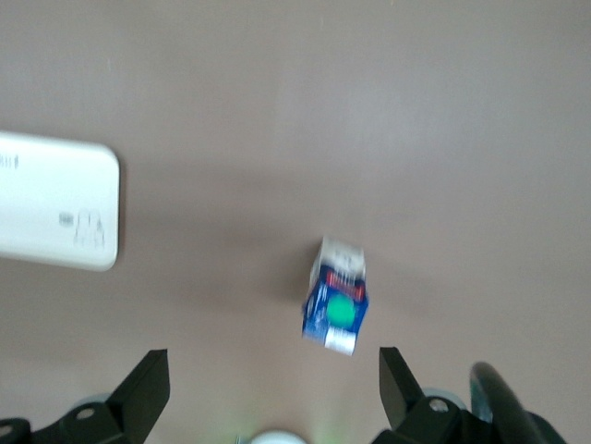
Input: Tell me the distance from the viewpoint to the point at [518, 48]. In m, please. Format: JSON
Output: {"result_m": 0.550}
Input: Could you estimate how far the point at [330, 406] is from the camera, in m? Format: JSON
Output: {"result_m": 0.716}
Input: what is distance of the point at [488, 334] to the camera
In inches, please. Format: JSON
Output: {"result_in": 26.0}
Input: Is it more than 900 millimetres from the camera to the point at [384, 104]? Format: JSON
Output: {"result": false}
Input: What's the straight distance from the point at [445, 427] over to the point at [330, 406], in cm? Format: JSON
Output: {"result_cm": 69.6}
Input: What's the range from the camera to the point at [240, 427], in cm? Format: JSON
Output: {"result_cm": 74.1}
